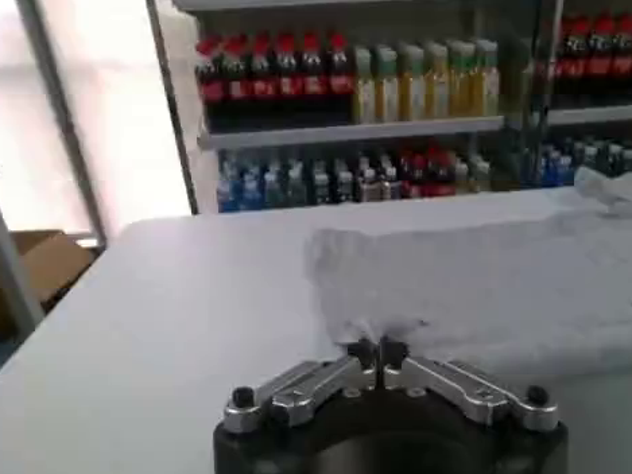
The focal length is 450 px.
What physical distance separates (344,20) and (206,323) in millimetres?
1364

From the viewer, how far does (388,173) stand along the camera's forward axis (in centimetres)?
134.5

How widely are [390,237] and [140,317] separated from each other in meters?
0.26

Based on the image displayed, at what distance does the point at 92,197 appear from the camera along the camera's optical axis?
78.65 inches

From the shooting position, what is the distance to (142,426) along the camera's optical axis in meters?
0.29

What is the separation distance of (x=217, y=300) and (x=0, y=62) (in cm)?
192.7

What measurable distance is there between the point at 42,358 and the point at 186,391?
132mm

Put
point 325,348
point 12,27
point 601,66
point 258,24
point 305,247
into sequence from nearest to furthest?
point 325,348
point 305,247
point 601,66
point 258,24
point 12,27

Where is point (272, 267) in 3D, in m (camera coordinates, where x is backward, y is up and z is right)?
(-0.461, -0.031, -0.043)

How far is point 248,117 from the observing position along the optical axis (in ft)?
4.24

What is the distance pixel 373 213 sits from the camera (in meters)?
0.56

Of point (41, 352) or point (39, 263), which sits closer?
point (41, 352)

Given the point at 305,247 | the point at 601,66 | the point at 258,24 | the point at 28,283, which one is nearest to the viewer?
the point at 305,247

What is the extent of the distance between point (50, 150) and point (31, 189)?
0.690 ft

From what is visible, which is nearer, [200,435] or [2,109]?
[200,435]

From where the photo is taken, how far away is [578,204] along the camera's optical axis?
53.7 cm

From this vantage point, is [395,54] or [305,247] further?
[395,54]

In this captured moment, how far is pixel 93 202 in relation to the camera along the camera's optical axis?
2007 millimetres

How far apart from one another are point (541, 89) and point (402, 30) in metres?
0.58

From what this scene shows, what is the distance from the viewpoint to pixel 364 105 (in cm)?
126.4

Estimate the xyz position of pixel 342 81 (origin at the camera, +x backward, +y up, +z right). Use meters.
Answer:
(-1.239, 0.434, 0.077)

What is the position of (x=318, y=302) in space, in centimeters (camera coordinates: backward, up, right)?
(-39.8, -5.8, 0.3)

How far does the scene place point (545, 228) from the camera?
1.553ft
